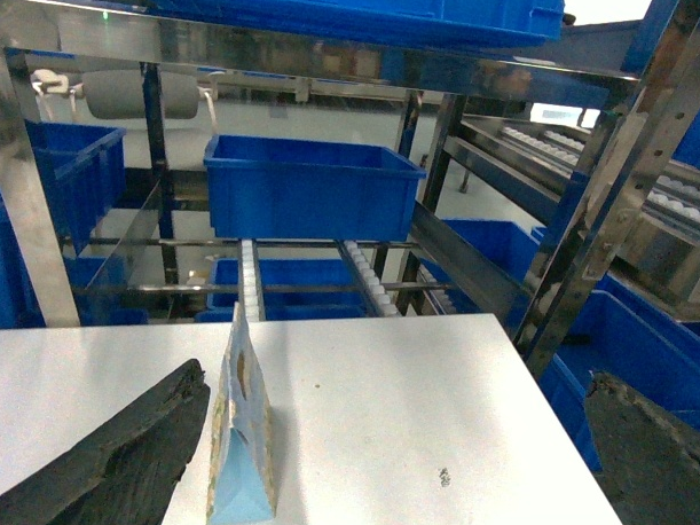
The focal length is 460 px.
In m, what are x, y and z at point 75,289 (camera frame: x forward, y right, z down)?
(0.527, -0.315, 0.031)

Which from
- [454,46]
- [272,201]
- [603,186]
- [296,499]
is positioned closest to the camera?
[296,499]

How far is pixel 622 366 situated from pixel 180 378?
1.354 metres

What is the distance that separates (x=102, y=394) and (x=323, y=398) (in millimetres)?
232

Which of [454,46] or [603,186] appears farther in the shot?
[603,186]

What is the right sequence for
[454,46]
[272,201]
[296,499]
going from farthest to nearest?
[272,201]
[454,46]
[296,499]

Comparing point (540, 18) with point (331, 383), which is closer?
point (540, 18)

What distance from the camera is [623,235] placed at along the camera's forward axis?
66.7 cm

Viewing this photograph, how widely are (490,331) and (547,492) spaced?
23.5cm

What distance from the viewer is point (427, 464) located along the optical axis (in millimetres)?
458

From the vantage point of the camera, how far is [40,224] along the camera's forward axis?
46.6 centimetres

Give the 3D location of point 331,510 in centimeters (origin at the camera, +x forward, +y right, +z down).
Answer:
(40.6, -1.7, 22.3)

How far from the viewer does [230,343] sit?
0.349 m

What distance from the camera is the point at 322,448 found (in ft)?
1.501

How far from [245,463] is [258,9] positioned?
14.69 inches

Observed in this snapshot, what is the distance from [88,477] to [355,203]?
95.6 cm

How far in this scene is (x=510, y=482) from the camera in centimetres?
45.2

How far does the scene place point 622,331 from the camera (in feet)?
3.929

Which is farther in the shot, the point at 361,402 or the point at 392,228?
the point at 392,228

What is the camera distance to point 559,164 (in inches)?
42.66

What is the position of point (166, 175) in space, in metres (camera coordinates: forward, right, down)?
(1.159, -0.460, -0.217)

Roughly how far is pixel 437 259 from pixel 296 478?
70.3 centimetres

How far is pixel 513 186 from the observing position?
92.4 cm
